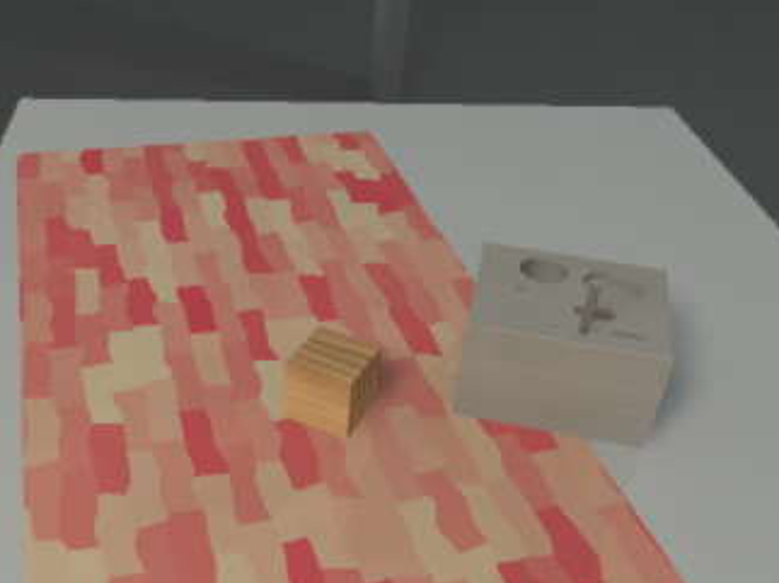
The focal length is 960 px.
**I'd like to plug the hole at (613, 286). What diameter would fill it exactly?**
3.7 cm

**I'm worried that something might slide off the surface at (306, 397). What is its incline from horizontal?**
90 degrees

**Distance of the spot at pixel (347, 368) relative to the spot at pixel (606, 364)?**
14.4 cm

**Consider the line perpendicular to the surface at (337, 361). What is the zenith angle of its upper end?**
0 degrees

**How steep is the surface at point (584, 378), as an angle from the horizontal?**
90 degrees

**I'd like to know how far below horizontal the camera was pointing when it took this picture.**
32 degrees

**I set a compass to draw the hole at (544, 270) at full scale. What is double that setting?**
2.9 cm

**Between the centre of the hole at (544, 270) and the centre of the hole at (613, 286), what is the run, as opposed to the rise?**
4.2 cm

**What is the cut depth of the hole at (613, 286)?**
0.5 cm

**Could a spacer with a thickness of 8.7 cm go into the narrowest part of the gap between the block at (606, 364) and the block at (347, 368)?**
no

